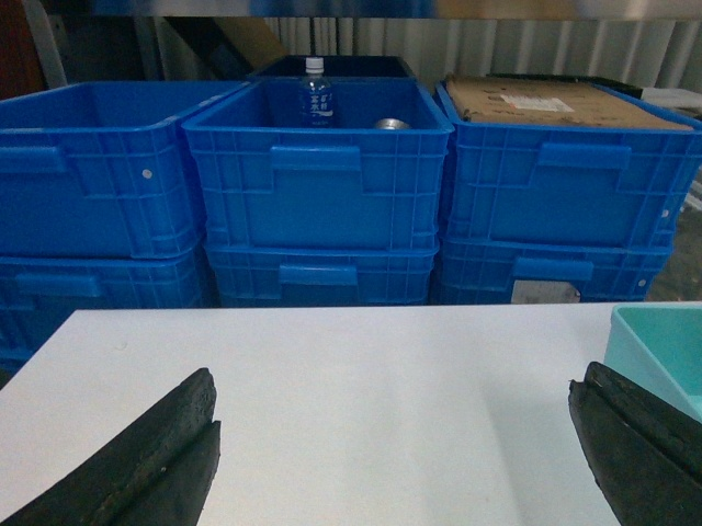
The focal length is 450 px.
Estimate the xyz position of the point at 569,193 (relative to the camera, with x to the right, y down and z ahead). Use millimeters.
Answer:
(269, -106, 570)

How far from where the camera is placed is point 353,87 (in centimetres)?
85.5

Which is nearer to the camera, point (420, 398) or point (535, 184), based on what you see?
point (420, 398)

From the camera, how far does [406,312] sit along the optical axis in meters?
0.55

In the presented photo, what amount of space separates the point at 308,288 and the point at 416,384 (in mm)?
226

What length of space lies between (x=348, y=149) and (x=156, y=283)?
11.59 inches

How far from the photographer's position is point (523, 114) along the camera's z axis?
2.082ft

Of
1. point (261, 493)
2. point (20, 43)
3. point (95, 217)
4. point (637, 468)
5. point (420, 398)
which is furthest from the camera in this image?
point (20, 43)

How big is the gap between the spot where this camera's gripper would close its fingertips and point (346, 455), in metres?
0.30

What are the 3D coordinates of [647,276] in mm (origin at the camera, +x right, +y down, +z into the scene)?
(405, 2, 624)

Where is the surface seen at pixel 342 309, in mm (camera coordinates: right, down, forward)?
(-24, 44, 559)

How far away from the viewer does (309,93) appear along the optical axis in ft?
2.57

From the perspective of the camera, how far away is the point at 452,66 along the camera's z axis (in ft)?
6.28

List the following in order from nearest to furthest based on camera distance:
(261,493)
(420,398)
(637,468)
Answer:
1. (637,468)
2. (261,493)
3. (420,398)

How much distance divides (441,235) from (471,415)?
28.4cm

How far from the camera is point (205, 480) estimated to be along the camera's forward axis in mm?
100

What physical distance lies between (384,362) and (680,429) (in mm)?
408

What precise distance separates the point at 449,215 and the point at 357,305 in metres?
0.18

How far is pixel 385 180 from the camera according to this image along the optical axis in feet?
1.74

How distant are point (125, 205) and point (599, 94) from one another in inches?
30.90

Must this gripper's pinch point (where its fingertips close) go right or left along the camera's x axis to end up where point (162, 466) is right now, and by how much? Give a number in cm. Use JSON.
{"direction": "left", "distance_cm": 4.3}

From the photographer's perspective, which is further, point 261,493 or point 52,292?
point 52,292

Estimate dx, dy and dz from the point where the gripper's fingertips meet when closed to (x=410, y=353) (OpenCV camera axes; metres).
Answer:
(0.046, 0.064, 0.389)

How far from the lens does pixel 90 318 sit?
541mm

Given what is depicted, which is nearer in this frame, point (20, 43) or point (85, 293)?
point (85, 293)

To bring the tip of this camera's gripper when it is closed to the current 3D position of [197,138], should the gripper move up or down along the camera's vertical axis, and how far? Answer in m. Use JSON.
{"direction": "up", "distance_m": 0.180}

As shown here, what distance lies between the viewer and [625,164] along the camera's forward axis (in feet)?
1.74
